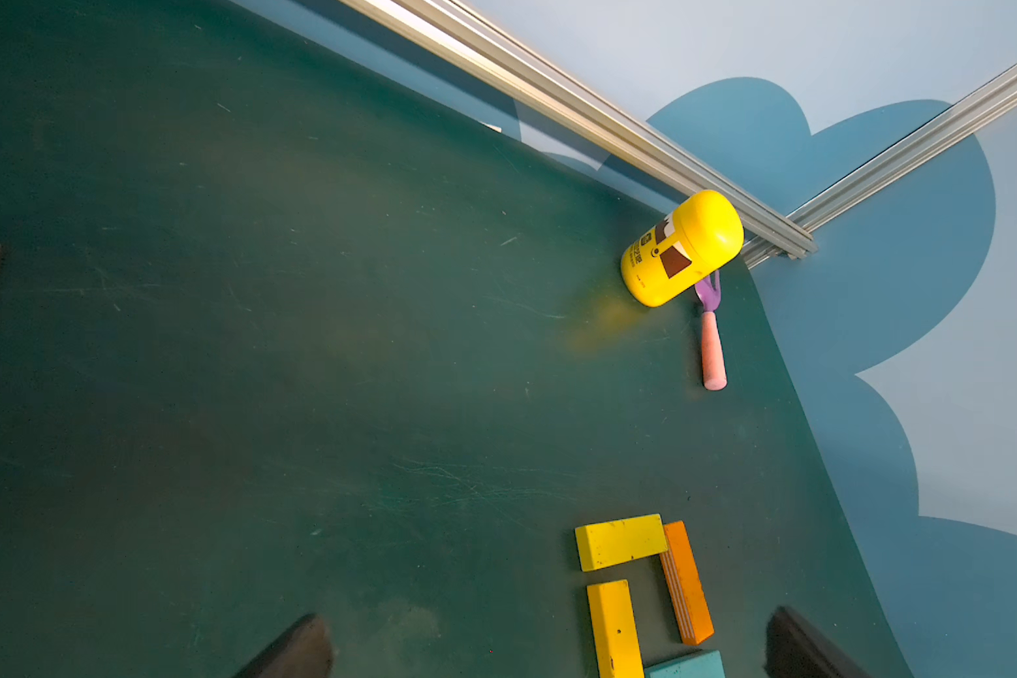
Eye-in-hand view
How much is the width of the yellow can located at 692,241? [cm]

6.5 centimetres

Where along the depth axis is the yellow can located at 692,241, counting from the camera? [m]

0.413 metres

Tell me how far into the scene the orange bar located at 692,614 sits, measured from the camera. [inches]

13.7 inches

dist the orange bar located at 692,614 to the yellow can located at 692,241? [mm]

301 millimetres

